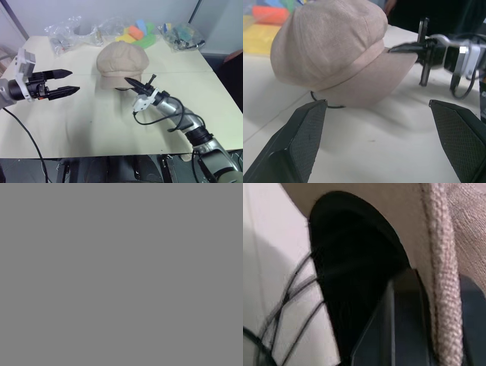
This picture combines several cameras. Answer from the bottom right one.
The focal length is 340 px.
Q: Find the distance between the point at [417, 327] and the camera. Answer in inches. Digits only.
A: 2.6
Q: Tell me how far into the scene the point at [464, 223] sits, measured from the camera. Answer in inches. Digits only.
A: 4.1
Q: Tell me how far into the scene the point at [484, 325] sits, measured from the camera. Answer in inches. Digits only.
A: 2.6
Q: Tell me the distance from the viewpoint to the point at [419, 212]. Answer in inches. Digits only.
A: 2.7
